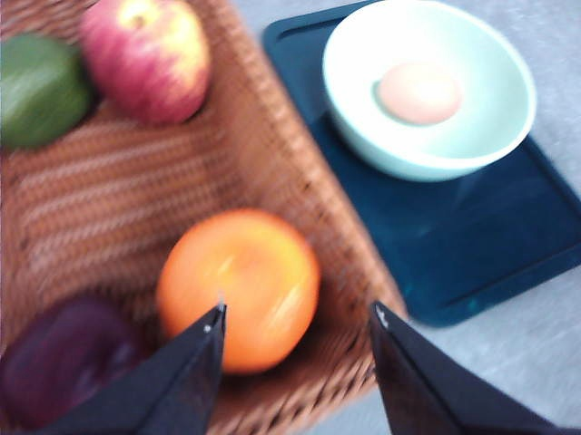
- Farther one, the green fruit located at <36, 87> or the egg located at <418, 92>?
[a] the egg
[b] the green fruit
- [a]
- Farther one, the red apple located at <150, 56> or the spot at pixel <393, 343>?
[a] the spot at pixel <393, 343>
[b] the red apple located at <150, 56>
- [b]
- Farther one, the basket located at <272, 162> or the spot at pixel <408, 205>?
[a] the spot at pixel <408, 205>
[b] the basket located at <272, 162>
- [a]
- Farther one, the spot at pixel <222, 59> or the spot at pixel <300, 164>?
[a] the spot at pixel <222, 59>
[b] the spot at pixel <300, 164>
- [a]
